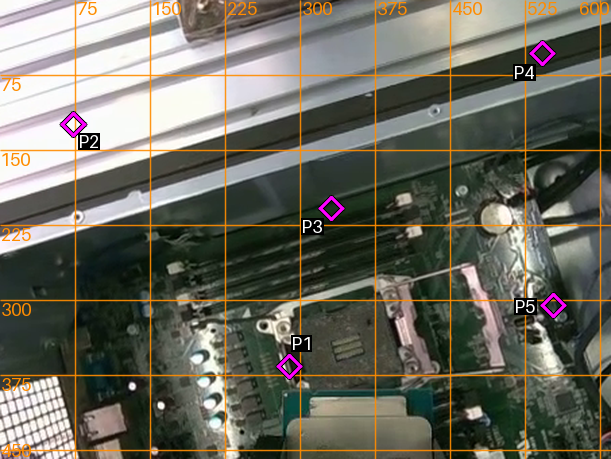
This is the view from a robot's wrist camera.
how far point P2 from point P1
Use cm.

22.6

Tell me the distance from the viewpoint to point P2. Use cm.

38.4

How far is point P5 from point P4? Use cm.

18.8

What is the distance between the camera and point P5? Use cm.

33.0

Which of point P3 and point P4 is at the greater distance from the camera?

point P3

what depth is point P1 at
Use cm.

33.1

